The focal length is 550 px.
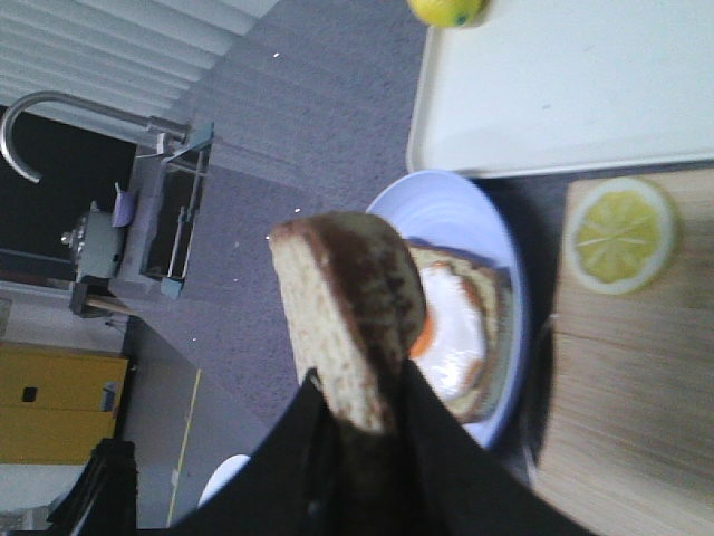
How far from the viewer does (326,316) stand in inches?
3.79

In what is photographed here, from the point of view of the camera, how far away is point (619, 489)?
0.25 metres

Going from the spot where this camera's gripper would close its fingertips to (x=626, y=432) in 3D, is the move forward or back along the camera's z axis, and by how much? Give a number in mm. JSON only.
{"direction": "forward", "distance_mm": 133}

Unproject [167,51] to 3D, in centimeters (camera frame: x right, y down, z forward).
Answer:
(-40.6, -44.4, 121.0)

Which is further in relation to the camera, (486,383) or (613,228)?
(486,383)

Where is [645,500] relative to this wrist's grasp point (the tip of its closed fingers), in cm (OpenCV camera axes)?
(12.2, 7.3, 12.0)

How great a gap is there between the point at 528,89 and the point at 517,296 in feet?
0.49

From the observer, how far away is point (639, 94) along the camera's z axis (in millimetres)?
293

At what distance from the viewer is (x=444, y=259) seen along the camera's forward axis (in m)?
0.36

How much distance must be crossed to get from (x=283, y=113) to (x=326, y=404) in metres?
0.71

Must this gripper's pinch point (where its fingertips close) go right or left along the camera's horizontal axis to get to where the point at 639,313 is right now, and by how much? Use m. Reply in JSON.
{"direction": "right", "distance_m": 0.129}

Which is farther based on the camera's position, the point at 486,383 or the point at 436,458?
the point at 486,383

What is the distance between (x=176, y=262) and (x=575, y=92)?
92.8 cm

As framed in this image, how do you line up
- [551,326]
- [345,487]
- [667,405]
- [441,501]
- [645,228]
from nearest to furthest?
1. [441,501]
2. [345,487]
3. [667,405]
4. [645,228]
5. [551,326]

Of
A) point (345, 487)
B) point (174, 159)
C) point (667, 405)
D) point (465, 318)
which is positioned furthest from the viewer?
point (174, 159)

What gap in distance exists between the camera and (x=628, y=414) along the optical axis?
0.820ft

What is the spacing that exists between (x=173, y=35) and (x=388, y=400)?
1.20 meters

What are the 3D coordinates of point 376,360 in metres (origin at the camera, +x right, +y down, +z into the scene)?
(0.004, 0.017, 0.091)

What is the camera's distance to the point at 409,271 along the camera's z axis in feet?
0.35

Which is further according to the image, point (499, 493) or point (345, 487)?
point (345, 487)

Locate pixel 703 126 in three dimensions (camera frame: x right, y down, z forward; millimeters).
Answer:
(165, -60, 260)

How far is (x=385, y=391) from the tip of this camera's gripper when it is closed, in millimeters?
28

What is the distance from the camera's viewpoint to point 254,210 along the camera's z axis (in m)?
0.78

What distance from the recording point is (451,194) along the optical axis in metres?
0.38

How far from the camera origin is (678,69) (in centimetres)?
27.8

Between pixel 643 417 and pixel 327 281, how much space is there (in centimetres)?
21.1

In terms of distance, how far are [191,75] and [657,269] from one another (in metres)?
1.26
